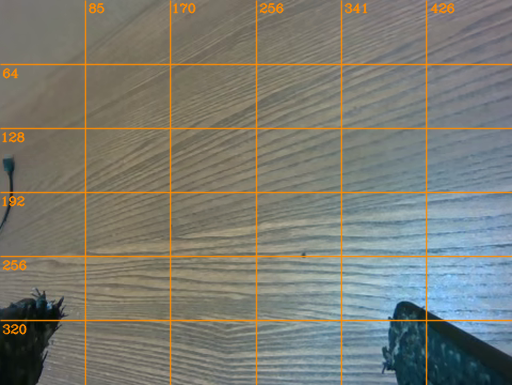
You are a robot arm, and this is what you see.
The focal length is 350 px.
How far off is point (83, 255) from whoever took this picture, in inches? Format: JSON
{"result_in": 14.7}
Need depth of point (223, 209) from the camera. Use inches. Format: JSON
{"result_in": 11.5}
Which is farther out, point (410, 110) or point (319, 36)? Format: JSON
{"result": "point (319, 36)"}
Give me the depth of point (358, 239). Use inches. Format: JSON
{"result_in": 9.0}
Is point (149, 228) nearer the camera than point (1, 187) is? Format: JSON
{"result": true}
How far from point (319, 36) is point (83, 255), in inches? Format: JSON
{"result_in": 13.0}
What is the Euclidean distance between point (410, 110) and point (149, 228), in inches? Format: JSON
{"result_in": 9.6}
